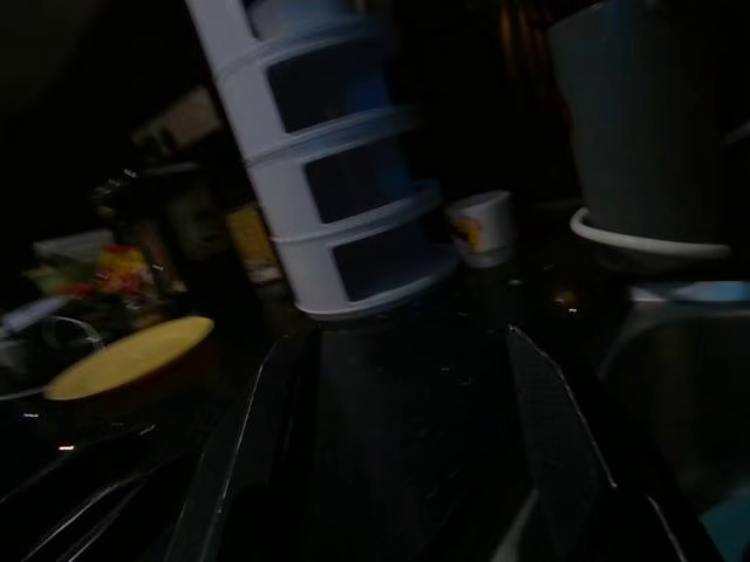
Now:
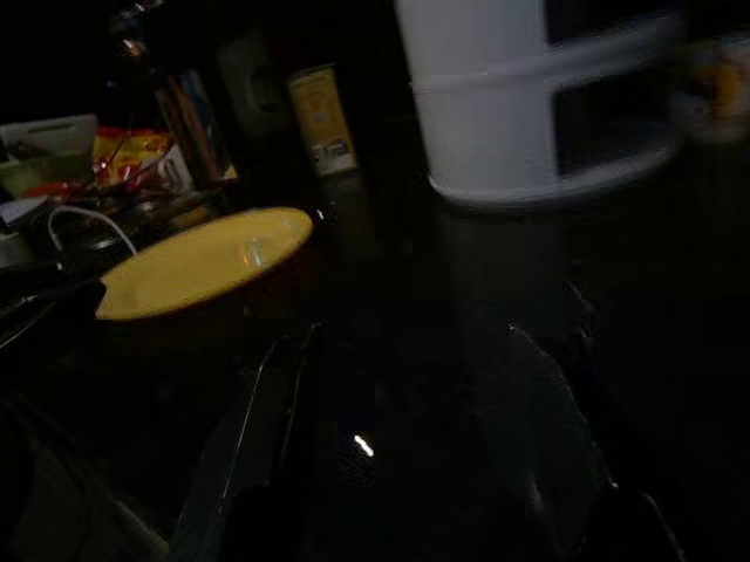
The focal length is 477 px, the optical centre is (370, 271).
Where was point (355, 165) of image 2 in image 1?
[279, 276]
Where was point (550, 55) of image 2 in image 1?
[325, 230]
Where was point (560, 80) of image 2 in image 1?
[336, 243]
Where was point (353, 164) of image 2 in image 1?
[277, 275]
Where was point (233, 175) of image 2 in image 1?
[183, 288]
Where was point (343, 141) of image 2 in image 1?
[269, 258]
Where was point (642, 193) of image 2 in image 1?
[404, 312]
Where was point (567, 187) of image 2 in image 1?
[356, 309]
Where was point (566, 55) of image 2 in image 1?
[335, 229]
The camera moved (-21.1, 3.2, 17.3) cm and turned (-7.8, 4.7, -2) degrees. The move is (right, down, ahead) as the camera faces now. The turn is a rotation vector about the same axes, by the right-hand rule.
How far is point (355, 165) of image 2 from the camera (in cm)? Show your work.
Match in image 1: (279, 276)
Lens distortion: small
Corrected for the turn = (279, 276) rotated by (7.8, -4.7, 2) degrees = (238, 206)
Disparity in x = 238 − 355 = -117 px
Pixels from centre = 238 − 370 = -132 px
Depth = (focal length × move right − pixels from centre × move ahead) ÷ disparity = (477 × (-21.1) − (-132) × 17.3) ÷ (-117) = (-10064.7 − (-2283.6)) ÷ (-117) = -7781.1 ÷ (-117) = 66.5 cm
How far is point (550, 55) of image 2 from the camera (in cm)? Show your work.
Match in image 1: (325, 230)
Lens distortion: small
Corrected for the turn = (325, 230) rotated by (7.8, -4.7, 2) degrees = (286, 160)
Disparity in x = 286 − 550 = -264 px
Pixels from centre = 286 − 370 = -84 px
Depth = (focal length × move right − pixels from centre × move ahead) ÷ disparity = (477 × (-21.1) − (-84) × 17.3) ÷ (-264) = (-10064.7 − (-1453.2)) ÷ (-264) = -8611.5 ÷ (-264) = 32.6 cm
